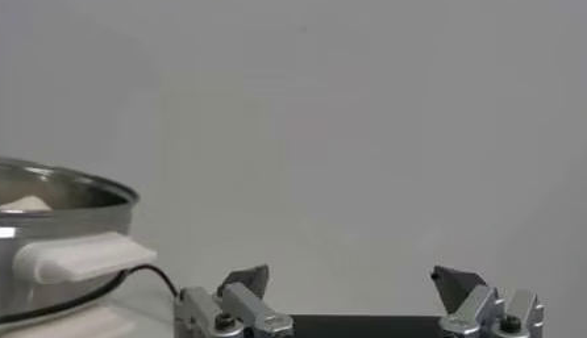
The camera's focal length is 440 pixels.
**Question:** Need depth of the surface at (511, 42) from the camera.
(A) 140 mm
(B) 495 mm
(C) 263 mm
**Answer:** B

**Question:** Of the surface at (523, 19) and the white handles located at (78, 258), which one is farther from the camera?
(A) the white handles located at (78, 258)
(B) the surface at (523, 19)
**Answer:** B

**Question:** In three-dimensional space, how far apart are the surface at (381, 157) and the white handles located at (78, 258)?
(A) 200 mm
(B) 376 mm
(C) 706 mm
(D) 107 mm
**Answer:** B

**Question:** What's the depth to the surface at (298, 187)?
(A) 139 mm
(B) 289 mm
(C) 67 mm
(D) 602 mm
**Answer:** D

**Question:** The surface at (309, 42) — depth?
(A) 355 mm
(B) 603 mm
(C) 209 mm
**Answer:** B

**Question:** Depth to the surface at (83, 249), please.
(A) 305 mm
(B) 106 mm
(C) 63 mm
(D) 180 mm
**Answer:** A

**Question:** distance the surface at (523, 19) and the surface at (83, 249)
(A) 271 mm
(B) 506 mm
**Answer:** B

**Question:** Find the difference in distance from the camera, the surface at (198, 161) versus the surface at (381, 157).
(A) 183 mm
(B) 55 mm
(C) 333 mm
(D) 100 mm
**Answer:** D

